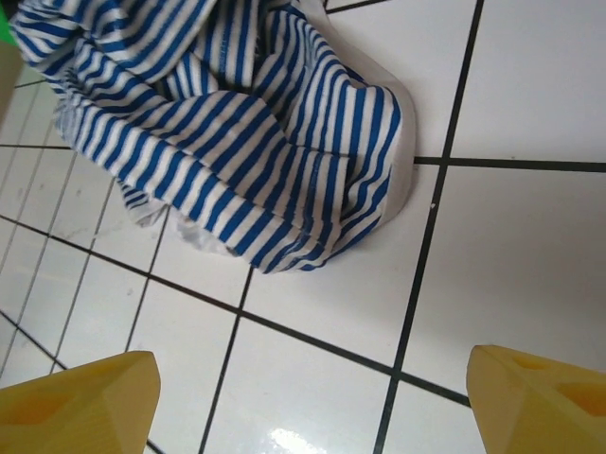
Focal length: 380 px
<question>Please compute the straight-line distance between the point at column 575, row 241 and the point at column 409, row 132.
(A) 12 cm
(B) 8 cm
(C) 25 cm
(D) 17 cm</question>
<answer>(B) 8 cm</answer>
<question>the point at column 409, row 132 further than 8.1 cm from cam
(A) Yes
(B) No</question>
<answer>(A) Yes</answer>
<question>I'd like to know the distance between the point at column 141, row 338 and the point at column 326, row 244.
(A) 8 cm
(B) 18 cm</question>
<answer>(B) 18 cm</answer>
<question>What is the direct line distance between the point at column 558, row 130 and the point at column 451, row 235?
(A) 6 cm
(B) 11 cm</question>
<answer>(A) 6 cm</answer>
